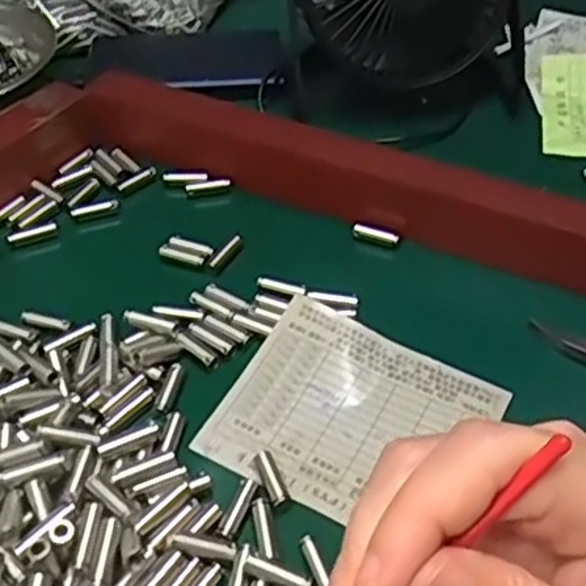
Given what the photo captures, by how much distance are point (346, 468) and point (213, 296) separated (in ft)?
0.36

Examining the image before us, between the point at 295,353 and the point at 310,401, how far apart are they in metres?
0.03

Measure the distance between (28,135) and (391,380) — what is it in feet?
0.78

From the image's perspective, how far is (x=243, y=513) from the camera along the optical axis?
314 mm

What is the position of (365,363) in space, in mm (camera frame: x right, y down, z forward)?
(32, 32, 363)

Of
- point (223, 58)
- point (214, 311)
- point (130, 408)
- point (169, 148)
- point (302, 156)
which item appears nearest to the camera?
point (130, 408)

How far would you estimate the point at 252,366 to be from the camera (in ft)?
1.20

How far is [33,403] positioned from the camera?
34.0 centimetres

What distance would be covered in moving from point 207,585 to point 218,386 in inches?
3.65

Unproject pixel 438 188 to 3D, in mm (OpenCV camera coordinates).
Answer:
(72, -52, 393)

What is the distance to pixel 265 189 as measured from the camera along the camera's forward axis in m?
0.45

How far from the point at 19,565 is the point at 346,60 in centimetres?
32.2

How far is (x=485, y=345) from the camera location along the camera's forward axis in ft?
1.34

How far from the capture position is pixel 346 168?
413 mm

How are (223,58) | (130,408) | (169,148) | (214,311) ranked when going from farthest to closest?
(223,58) > (169,148) > (214,311) > (130,408)

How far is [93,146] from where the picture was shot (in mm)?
473

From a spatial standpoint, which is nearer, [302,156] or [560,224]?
[560,224]

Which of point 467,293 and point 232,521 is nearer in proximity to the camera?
point 232,521

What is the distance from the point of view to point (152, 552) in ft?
0.99

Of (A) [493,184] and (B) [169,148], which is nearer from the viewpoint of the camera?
(A) [493,184]

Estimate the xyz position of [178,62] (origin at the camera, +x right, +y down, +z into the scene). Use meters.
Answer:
(-0.080, -0.162, 0.566)

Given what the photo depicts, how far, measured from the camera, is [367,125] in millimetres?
495

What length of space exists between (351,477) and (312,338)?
0.07 metres
